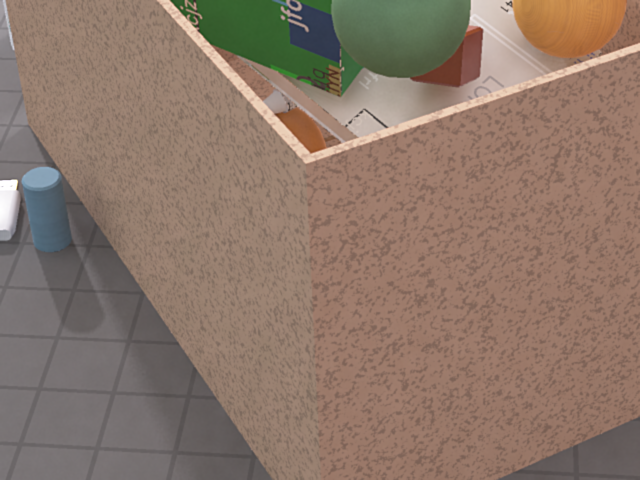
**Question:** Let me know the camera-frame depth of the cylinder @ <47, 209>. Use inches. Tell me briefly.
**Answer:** The depth at the cylinder @ <47, 209> is 33.7 inches.

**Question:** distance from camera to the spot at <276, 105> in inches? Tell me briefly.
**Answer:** The depth of the spot at <276, 105> is 33.5 inches.

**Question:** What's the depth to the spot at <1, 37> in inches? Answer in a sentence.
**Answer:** The spot at <1, 37> appears at a camera distance of 41.8 inches.

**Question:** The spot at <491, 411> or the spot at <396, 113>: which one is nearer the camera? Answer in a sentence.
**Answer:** Depth-wise, of the spot at <491, 411> and the spot at <396, 113>, the nearer is the spot at <491, 411>.

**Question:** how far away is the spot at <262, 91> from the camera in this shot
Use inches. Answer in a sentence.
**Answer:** The spot at <262, 91> lies at roughly 39.1 inches from the camera.

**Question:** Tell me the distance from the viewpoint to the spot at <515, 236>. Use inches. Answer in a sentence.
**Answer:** Measured from the camera, the spot at <515, 236> is 25.2 inches away.

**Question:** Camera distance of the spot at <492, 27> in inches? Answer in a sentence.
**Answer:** Seen from the camera, the spot at <492, 27> lies at a depth of 33.1 inches.

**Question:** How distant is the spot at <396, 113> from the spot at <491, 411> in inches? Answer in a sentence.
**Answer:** The spot at <491, 411> and the spot at <396, 113> sit about 7.5 inches from each other.

